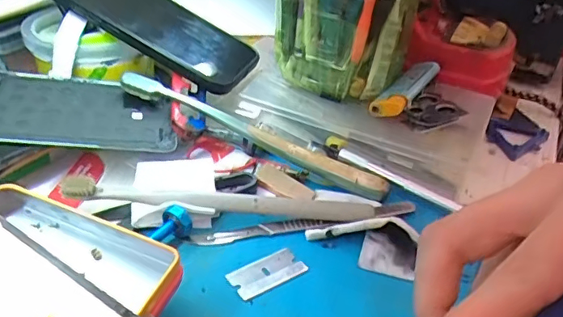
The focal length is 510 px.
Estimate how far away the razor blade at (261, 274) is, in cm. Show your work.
Edge pixels: (237, 294), (302, 261)
Physical span across the line of sight ≈ 3.7 cm
Apparent span = √((302 - 237)² + (294 - 261)²) = 73 px
Distance = focal length · physical span / apparent span = 510 · 3.7 / 73 = 25.8 cm
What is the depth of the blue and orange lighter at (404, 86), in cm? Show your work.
Edge pixels: (375, 116), (436, 62)
Physical span across the line of sight ≈ 5.8 cm
Apparent span = √((436 - 375)² + (116 - 62)²) = 81 px
Distance = focal length · physical span / apparent span = 510 · 5.8 / 81 = 36.5 cm
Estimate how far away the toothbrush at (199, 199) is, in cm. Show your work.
Edge pixels: (60, 185), (374, 217)
Physical span across the line of sight ≈ 17.5 cm
Apparent span = √((374 - 60)² + (217 - 185)²) = 316 px
Distance = focal length · physical span / apparent span = 510 · 17.5 / 316 = 28.2 cm
